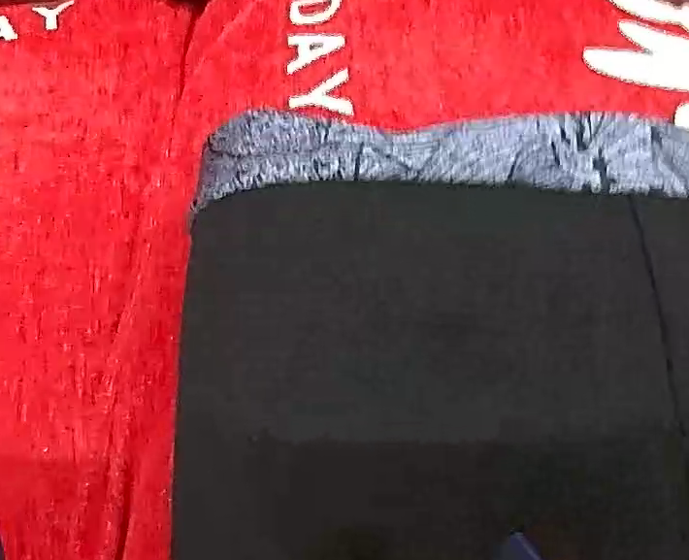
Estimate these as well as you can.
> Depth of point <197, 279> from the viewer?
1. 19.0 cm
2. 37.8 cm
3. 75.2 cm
1
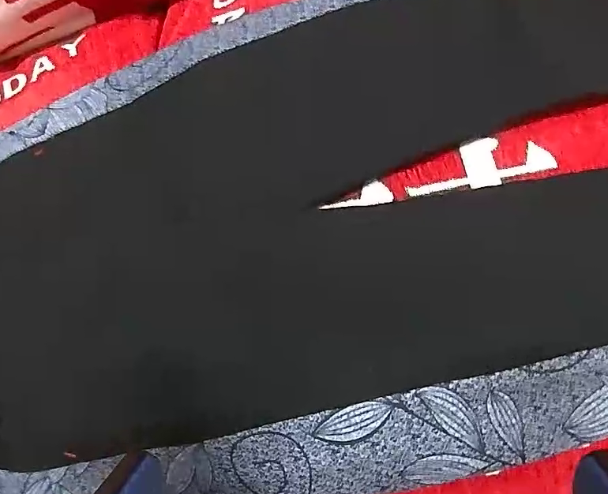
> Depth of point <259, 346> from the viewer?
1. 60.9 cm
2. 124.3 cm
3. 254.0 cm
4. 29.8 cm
4
